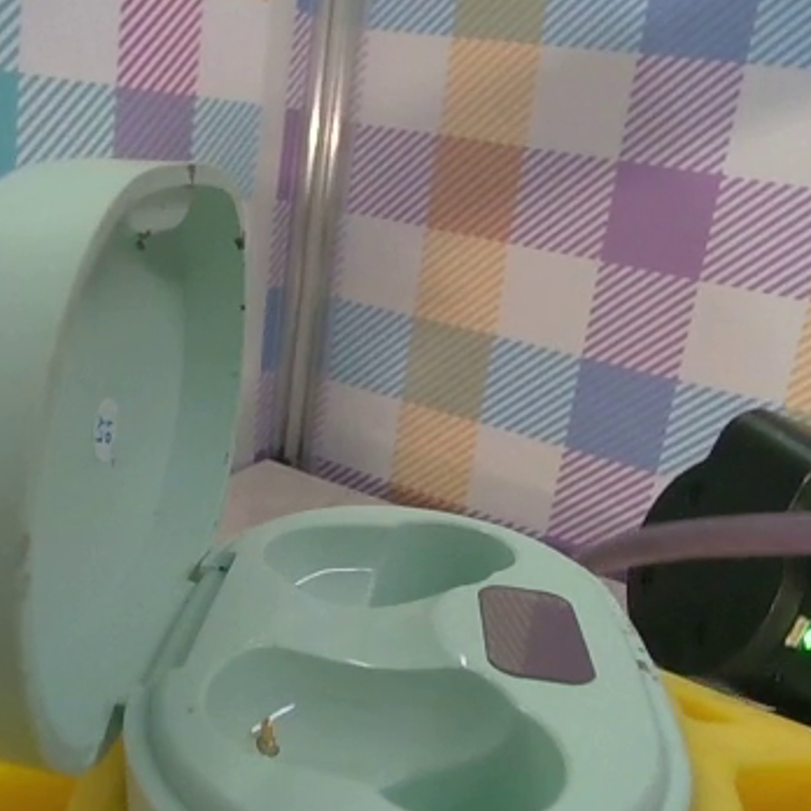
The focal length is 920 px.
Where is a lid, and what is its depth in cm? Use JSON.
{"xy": [110, 355], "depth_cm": 9.0}
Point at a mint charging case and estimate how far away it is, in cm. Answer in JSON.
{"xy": [395, 723], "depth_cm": 7.8}
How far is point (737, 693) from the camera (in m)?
0.21
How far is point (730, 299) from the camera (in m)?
0.77
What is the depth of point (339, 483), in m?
0.99
